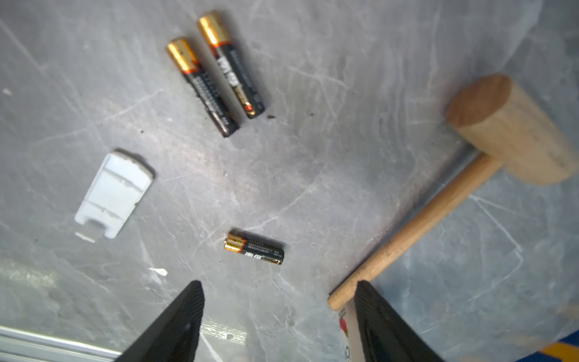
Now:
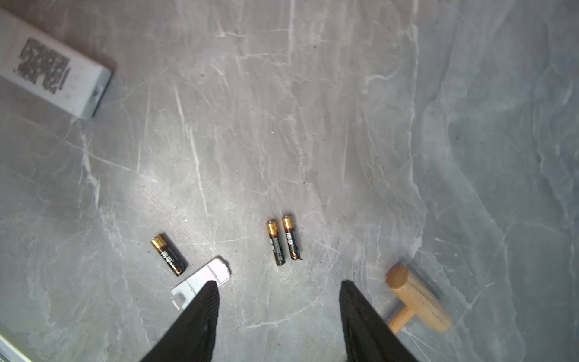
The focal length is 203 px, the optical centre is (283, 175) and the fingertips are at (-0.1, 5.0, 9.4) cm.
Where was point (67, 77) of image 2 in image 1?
out of view
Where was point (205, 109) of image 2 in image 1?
out of view
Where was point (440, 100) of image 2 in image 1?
out of view
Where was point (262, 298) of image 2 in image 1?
[224, 199]
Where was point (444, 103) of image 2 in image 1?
out of view
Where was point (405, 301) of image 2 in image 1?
[487, 145]
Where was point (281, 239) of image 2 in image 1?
[212, 79]
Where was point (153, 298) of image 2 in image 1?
[58, 234]
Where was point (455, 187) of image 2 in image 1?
out of view
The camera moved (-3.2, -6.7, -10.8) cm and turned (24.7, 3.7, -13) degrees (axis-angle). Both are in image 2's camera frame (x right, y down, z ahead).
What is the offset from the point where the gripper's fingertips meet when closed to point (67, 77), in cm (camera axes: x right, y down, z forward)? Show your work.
Same point in image 1: out of view, so can't triangulate
Depth: about 17.5 cm
Right of the camera: about -18.6 cm
Down from the camera: about -7.9 cm
From the fingertips = (right, down, depth) - fingertips = (-18.6, -7.9, 17.5) - (-0.1, 5.0, 9.4) = (-18.5, -12.9, 8.1) cm
Would the fingertips close on that exact spot? no
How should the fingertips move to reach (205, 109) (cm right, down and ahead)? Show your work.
Same point in image 1: out of view, so can't triangulate
Depth: about 20.3 cm
Right of the camera: about -7.7 cm
Down from the camera: about -6.2 cm
From the fingertips = (right, down, depth) - fingertips = (-7.7, -6.2, 20.3) - (-0.1, 5.0, 9.4) = (-7.6, -11.2, 10.9) cm
Would the fingertips close on that exact spot? no
